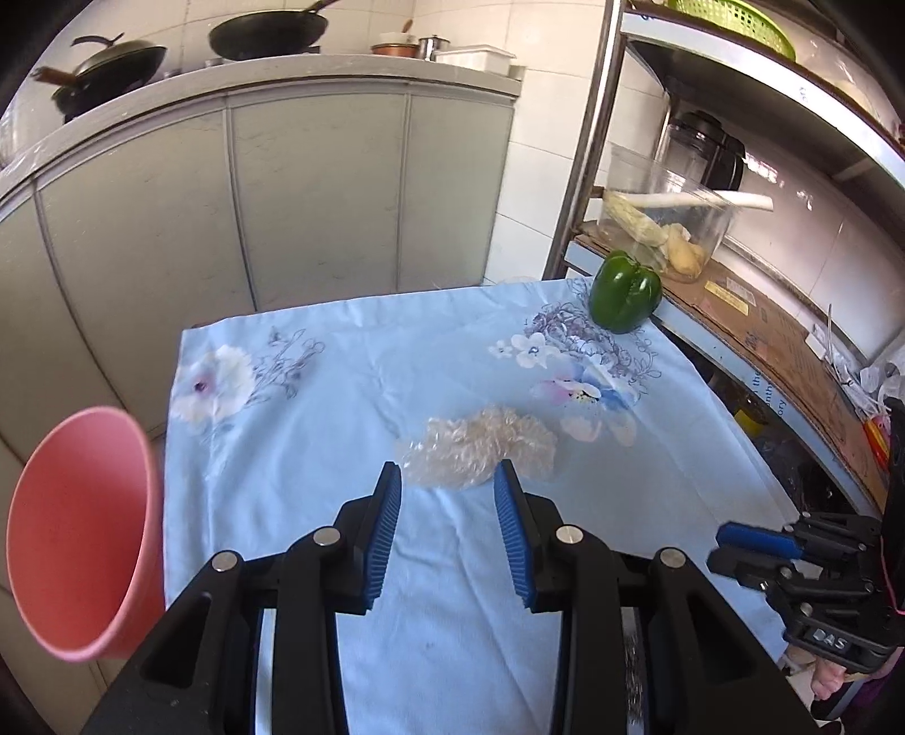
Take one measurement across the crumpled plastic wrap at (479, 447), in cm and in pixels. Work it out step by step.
Real size: about 4.1 cm
Endpoints: (476, 413), (483, 482)
Size in pixels = sqrt((483 - 476)^2 + (482 - 413)^2) = 69 px
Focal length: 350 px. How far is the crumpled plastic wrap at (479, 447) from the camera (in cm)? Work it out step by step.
Depth = focal length * real size / size in pixels = 350 * 4.1 / 69 = 20.8 cm
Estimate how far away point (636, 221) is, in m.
0.446
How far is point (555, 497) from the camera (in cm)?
21.9
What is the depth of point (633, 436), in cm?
26.3
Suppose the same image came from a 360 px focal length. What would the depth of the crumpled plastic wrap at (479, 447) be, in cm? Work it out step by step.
Depth = focal length * real size / size in pixels = 360 * 4.1 / 69 = 21.4 cm
